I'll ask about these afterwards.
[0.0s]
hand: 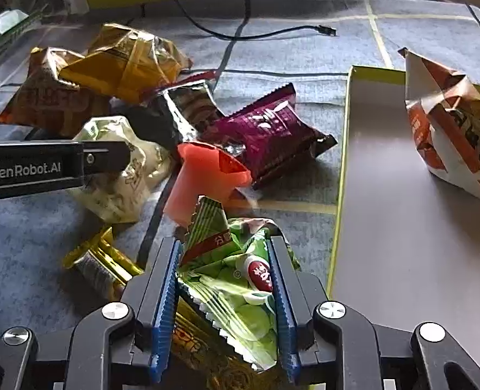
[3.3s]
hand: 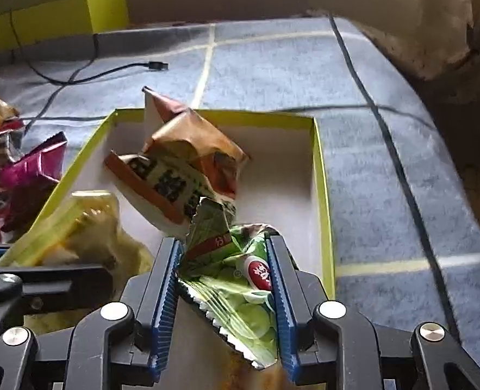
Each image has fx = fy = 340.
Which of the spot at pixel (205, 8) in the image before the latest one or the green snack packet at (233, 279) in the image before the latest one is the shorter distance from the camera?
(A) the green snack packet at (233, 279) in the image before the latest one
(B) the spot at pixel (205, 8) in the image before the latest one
A
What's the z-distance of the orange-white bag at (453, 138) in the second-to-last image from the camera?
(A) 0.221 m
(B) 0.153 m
B
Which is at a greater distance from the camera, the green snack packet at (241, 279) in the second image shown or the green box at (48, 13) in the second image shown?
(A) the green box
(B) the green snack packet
A
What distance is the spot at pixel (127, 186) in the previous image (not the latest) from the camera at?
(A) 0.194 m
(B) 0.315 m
A
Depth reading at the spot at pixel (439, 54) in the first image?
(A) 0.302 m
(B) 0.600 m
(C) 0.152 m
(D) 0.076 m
A
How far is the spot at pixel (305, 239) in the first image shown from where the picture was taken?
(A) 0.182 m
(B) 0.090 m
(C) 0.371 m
A
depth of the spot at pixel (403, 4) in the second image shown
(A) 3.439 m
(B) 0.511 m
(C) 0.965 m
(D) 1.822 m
B
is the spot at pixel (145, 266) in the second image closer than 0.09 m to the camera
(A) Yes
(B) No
B
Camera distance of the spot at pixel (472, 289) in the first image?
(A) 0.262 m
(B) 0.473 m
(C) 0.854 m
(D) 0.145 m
D
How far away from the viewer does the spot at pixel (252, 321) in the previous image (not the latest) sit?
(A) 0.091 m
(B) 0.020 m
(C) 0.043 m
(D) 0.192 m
A
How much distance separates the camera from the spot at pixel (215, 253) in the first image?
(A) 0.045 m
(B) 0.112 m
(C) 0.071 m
B
